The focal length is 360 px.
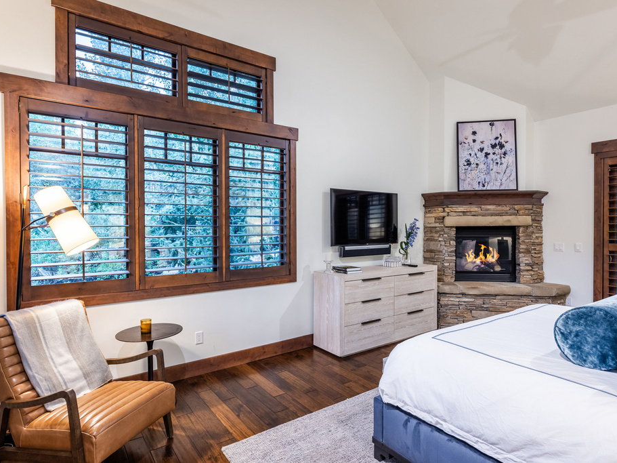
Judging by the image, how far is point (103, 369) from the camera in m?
2.15

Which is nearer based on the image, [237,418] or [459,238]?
[237,418]

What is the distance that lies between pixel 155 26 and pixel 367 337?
3345 millimetres

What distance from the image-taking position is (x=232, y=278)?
131 inches

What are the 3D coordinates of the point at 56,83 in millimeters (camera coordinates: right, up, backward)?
(-1723, 1010, -2473)

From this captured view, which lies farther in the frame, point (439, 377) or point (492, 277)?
point (492, 277)

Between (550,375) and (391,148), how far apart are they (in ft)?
11.5

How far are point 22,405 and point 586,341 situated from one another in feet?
8.28

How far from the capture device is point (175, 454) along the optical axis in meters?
2.03

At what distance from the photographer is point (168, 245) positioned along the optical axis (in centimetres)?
296

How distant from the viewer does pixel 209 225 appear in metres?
3.17

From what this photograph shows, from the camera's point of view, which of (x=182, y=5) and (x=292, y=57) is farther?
(x=292, y=57)

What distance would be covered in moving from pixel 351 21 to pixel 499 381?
13.1 ft

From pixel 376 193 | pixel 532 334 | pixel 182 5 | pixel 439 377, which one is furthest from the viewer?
pixel 376 193

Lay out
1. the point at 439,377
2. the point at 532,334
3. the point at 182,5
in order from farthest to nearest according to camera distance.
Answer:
1. the point at 182,5
2. the point at 532,334
3. the point at 439,377

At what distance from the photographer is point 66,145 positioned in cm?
254

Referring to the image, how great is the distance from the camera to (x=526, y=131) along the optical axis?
463 cm

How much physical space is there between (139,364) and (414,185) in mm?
3808

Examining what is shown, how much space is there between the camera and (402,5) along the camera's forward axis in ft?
14.0

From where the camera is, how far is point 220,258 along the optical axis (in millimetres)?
3233

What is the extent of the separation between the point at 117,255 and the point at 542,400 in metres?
2.76

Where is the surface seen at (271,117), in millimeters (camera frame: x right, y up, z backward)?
(-353, 1099, -3517)

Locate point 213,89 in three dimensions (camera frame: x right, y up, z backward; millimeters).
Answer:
(-840, 1260, -3220)
